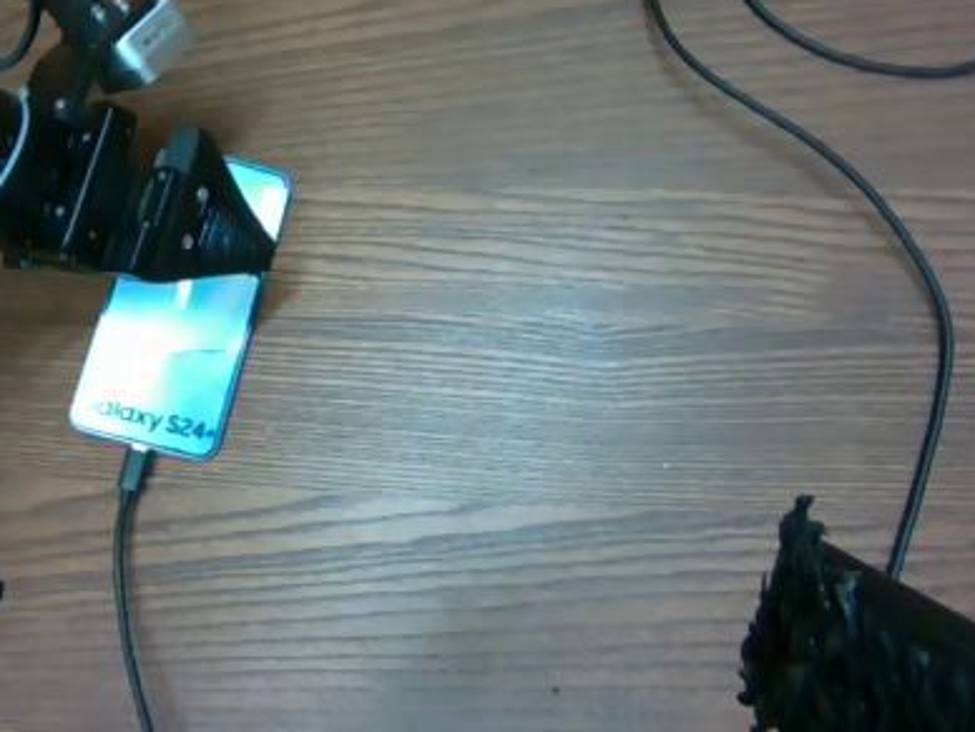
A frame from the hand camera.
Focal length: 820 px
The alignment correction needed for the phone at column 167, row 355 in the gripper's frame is 11.1 cm left and 14.6 cm down.
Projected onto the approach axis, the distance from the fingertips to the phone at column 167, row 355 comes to 30.0 cm.
